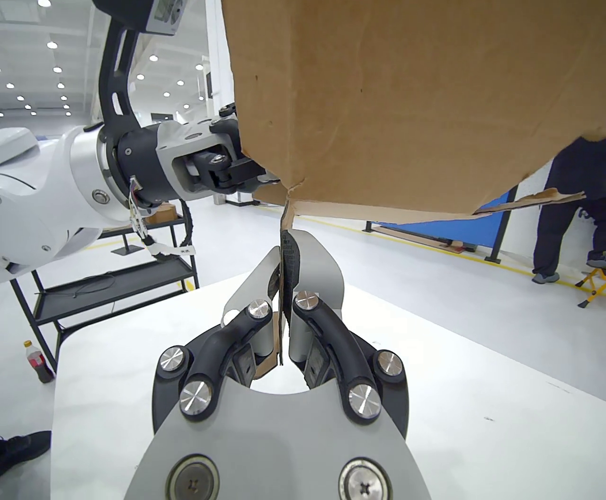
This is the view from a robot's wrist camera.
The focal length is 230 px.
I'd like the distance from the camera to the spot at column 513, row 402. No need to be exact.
Estimated at 28 centimeters.
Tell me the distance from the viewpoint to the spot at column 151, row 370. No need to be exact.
Close to 36 centimeters.
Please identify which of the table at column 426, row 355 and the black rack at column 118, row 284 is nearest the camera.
the table
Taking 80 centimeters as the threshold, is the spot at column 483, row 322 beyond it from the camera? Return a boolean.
true
